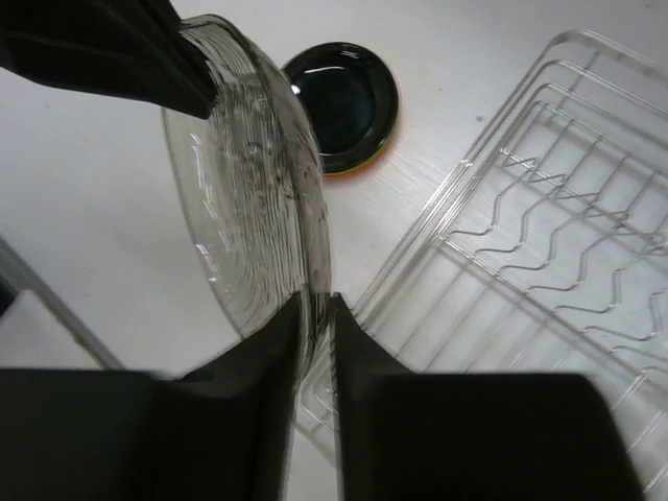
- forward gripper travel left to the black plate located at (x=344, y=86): 36 centimetres
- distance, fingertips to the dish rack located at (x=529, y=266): 34 centimetres
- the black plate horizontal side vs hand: Right
